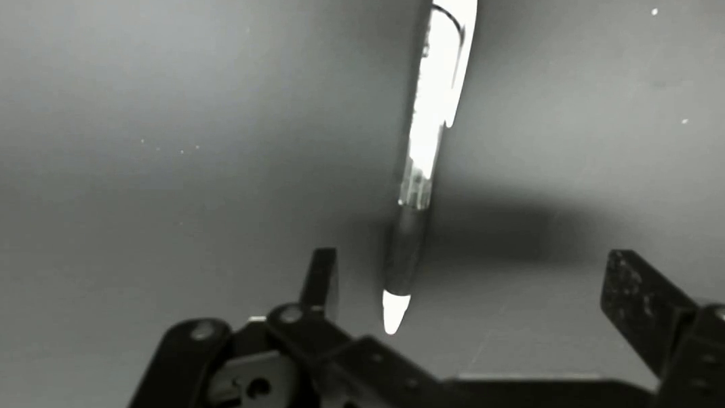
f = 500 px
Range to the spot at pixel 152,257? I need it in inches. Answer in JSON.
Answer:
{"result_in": 8.1}
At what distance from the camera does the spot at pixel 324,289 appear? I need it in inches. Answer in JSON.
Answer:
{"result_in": 5.1}
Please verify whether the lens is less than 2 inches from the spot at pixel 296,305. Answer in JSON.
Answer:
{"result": false}
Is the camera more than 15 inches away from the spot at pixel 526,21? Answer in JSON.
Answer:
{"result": false}
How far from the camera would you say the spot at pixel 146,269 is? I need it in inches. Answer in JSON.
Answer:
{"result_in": 8.2}
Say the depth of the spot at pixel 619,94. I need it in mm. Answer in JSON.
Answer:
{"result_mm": 170}
